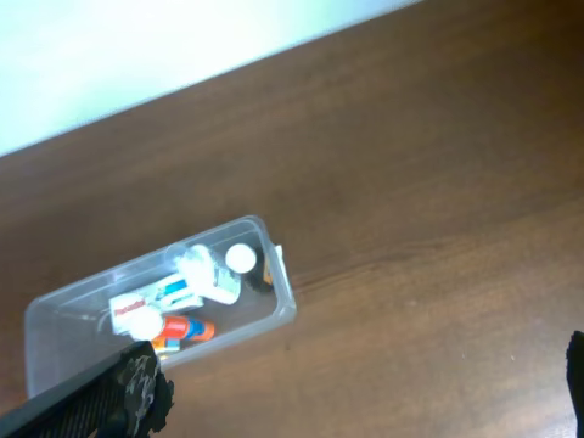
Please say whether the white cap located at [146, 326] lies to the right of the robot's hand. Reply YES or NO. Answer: NO
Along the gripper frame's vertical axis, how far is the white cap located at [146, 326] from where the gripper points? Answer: 205 millimeters down
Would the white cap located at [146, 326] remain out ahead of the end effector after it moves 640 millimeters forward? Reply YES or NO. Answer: NO
